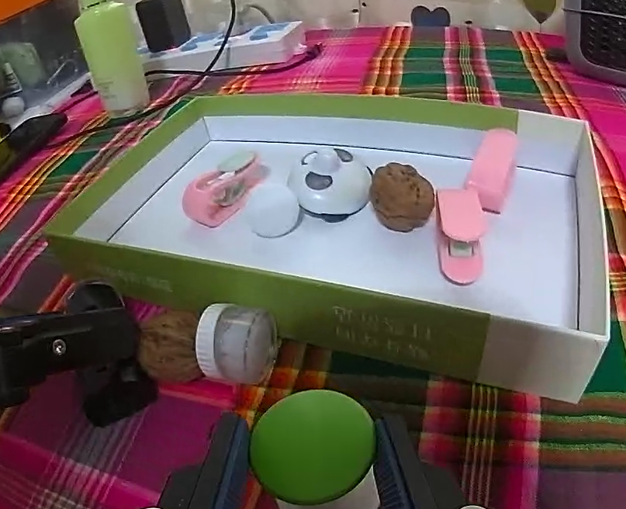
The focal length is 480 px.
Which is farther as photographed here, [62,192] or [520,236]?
[62,192]

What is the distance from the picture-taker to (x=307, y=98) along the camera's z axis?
0.896 feet

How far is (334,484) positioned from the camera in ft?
0.343

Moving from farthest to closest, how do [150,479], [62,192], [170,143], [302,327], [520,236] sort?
1. [62,192]
2. [170,143]
3. [520,236]
4. [302,327]
5. [150,479]

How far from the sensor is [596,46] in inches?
12.61

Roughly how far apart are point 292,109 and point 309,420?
0.688ft

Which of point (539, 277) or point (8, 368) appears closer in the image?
point (8, 368)

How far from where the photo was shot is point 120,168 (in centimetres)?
25.2

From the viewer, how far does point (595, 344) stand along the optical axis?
0.119 meters

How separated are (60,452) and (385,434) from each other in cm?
13.1

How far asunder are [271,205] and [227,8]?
499 mm

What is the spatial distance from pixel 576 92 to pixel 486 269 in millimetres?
238

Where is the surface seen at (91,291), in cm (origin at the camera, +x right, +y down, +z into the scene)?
(-9.5, 1.4, 19.1)

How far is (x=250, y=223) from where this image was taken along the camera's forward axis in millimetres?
226

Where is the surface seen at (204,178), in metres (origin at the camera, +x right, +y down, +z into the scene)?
(-0.056, -0.040, 0.244)

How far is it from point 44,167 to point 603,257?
0.406m

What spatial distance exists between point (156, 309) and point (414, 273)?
0.376ft

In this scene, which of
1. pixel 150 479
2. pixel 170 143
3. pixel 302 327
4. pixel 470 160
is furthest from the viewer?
pixel 170 143

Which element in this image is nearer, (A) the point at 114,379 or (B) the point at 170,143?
(A) the point at 114,379

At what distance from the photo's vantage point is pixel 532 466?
12.6cm

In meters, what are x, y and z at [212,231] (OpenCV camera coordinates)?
(-0.052, -0.012, 0.242)

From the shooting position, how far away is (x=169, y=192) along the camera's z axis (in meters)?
0.281

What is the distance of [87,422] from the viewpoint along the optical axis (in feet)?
0.541
